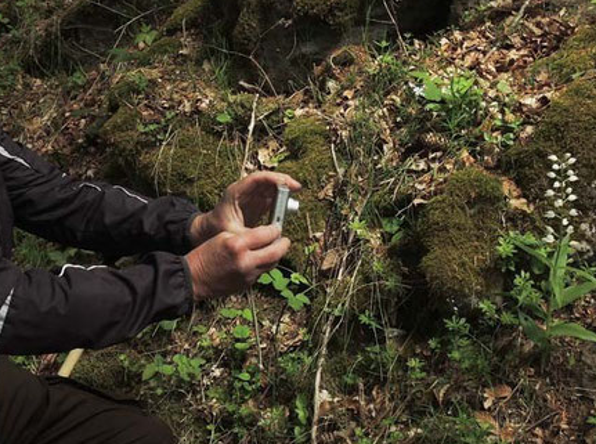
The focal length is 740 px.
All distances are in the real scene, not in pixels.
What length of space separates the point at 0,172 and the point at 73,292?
2.91 feet

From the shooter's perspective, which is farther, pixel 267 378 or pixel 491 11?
pixel 491 11

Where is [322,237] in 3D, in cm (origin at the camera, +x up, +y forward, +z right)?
(-8, 401, 13)

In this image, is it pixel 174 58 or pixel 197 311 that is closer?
pixel 197 311

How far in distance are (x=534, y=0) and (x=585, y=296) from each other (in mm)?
2120

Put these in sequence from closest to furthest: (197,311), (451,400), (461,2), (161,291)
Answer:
(161,291) → (451,400) → (197,311) → (461,2)

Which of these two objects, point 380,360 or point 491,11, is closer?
point 380,360

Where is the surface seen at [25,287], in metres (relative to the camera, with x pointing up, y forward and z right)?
(-0.18, 2.02, -0.76)

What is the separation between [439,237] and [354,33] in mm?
1855

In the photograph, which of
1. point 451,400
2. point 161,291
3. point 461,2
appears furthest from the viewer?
point 461,2

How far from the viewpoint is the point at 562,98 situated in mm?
3984

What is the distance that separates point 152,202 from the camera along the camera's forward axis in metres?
2.85

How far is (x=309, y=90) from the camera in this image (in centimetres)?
486

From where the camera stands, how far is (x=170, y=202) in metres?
2.84

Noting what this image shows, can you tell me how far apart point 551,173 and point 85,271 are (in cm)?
248

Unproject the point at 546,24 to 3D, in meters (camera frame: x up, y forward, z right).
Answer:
(1.21, 4.59, 1.52)

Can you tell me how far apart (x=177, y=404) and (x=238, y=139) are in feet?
5.64

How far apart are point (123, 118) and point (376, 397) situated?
2.62 metres

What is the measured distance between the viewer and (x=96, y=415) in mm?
2831

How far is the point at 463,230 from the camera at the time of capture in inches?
143

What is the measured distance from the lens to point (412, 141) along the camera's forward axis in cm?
421

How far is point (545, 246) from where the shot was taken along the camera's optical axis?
3566 millimetres

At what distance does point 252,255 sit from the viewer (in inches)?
86.5
